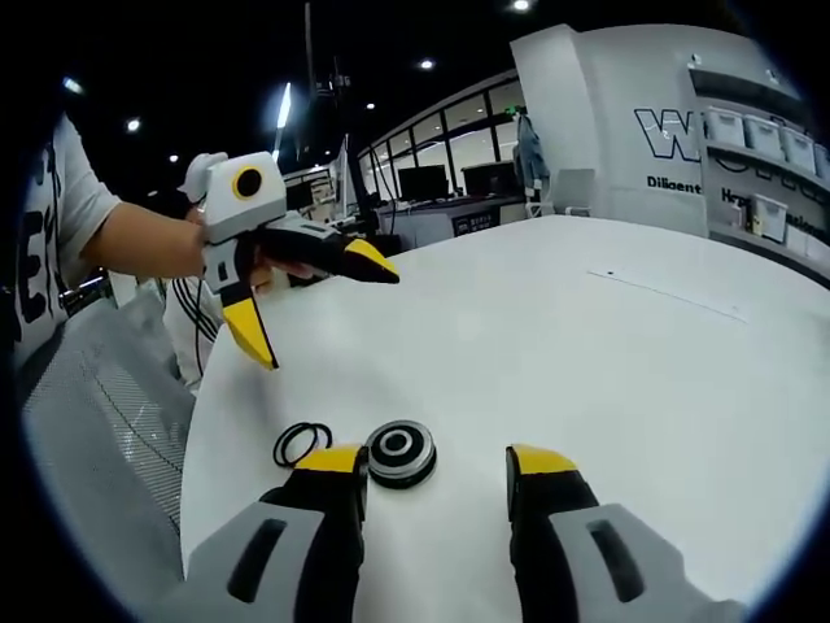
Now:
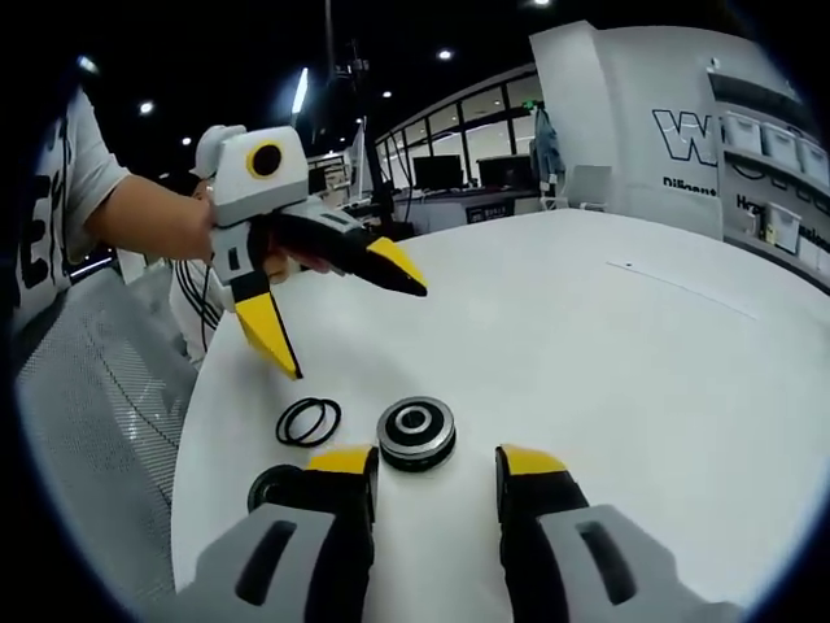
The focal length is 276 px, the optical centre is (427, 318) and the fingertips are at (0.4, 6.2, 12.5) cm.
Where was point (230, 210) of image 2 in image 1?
[219, 229]
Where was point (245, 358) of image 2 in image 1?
[241, 379]
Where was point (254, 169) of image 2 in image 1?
[239, 191]
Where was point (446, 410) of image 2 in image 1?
[426, 433]
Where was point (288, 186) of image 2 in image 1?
[269, 204]
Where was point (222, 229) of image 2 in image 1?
[213, 245]
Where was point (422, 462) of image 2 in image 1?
[405, 481]
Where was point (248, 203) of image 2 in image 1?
[235, 221]
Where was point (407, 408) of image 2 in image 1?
[391, 431]
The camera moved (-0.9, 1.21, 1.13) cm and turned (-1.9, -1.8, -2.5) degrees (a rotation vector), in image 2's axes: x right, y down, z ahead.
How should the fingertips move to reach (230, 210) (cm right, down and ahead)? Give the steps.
In image 1: (219, 229)
Lens distortion: too large to triangulate
Depth by eye: about 14.3 cm
Right of the camera: about -13.5 cm
Down from the camera: about -7.4 cm
From the fingertips = (right, down, depth) - fingertips = (-13.5, -7.4, 14.3) - (0.4, 6.2, 12.5) = (-13.9, -13.6, 1.8) cm
Between the fingers? no
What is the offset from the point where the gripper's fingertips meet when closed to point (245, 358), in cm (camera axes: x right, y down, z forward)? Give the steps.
In image 1: (241, 379)
Lens distortion: too large to triangulate
Depth by eye: about 26.3 cm
Right of the camera: about -20.7 cm
Down from the camera: about 4.6 cm
From the fingertips = (right, down, depth) - fingertips = (-20.7, 4.6, 26.3) - (0.4, 6.2, 12.5) = (-21.1, -1.6, 13.8) cm
Between the fingers? no
